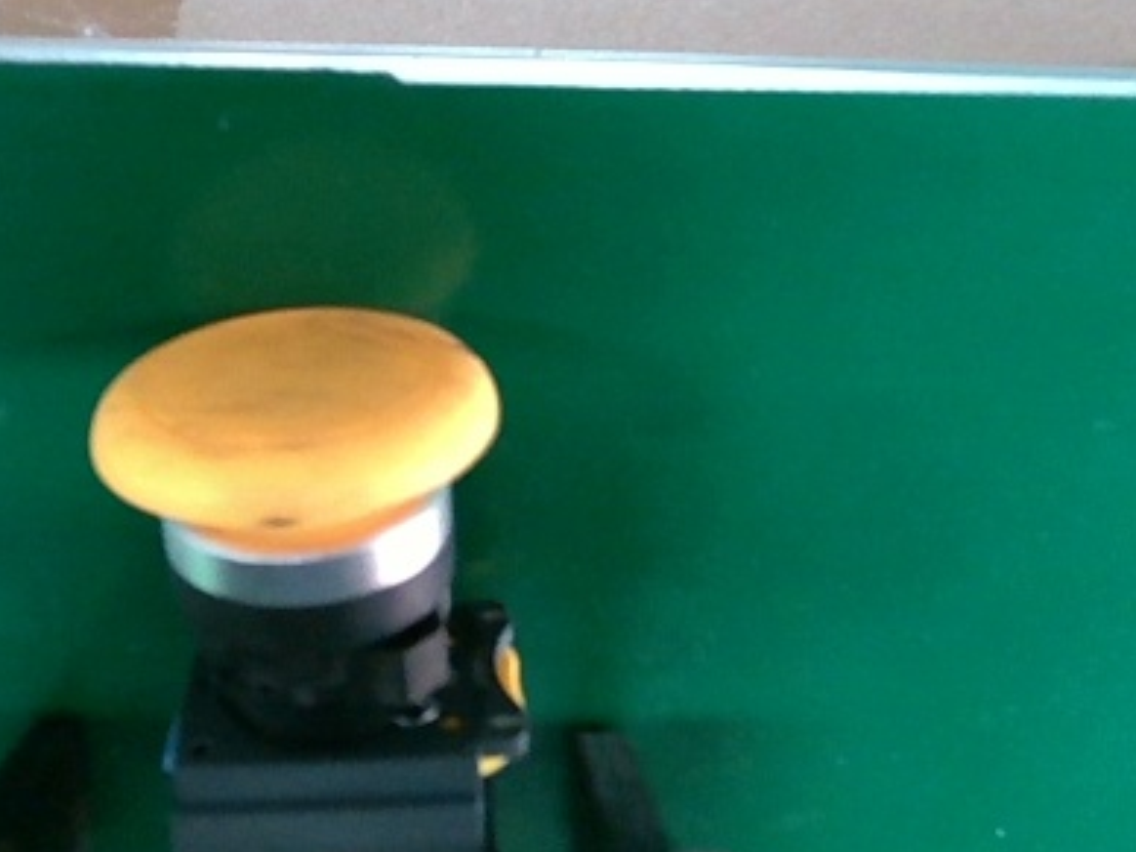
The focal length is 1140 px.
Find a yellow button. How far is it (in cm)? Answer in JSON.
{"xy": [276, 431], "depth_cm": 11.2}
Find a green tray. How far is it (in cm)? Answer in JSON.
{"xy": [909, 490], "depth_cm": 13.4}
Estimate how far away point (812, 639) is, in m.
0.139
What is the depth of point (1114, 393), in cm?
13.0
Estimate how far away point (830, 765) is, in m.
0.145
